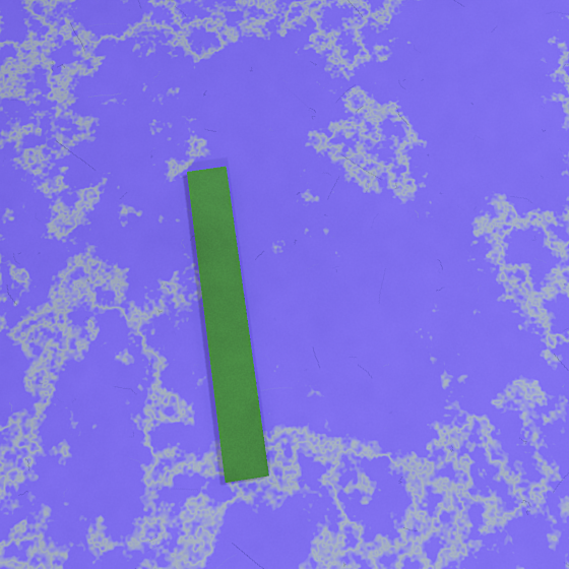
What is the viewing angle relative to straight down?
approximately 13°
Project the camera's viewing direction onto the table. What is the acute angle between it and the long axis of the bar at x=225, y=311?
approximately 8°
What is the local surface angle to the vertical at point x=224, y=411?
approximately 90°
